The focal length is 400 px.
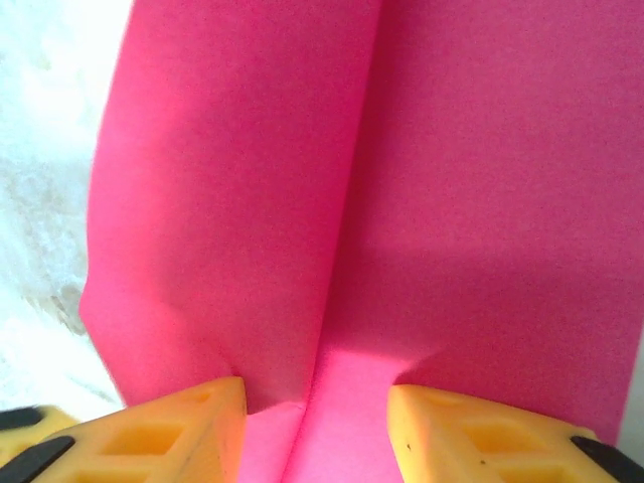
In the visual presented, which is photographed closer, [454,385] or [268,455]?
[454,385]

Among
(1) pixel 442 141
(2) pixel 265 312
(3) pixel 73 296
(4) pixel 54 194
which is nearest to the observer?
(1) pixel 442 141

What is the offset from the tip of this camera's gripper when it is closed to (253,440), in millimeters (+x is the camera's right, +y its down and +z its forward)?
(-19, 16, 10)

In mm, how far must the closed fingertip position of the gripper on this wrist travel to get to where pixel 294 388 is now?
8

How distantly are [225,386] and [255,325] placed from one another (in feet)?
0.05

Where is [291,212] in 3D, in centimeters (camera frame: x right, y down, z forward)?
(-0.7, -0.7, 8.3)

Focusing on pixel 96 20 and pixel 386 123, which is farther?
pixel 96 20

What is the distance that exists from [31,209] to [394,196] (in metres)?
0.16

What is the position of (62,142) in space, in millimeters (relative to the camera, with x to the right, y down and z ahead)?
(-85, -34, 128)

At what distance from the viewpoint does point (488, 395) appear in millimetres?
76

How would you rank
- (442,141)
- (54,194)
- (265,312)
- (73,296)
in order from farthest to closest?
1. (73,296)
2. (54,194)
3. (265,312)
4. (442,141)

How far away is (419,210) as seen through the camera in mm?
72

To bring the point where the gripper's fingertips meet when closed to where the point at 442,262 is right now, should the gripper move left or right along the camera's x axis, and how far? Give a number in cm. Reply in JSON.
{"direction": "right", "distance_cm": 2.1}

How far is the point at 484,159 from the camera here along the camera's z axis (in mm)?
65

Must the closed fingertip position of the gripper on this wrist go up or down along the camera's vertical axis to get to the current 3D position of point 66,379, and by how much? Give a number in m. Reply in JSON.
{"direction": "down", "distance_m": 0.040}

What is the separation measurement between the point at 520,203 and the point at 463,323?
0.078 feet

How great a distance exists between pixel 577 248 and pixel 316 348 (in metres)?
0.06

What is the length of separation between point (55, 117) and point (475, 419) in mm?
145

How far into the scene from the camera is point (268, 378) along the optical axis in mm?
93

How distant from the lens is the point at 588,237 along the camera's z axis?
0.203 ft

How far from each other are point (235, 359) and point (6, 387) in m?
0.34

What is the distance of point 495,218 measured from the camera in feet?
0.22

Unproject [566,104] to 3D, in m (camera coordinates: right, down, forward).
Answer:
(0.036, -0.021, 0.058)

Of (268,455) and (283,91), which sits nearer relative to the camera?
(283,91)

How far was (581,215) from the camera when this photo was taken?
0.06 metres

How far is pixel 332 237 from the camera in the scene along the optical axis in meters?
0.08

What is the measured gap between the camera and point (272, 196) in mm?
82
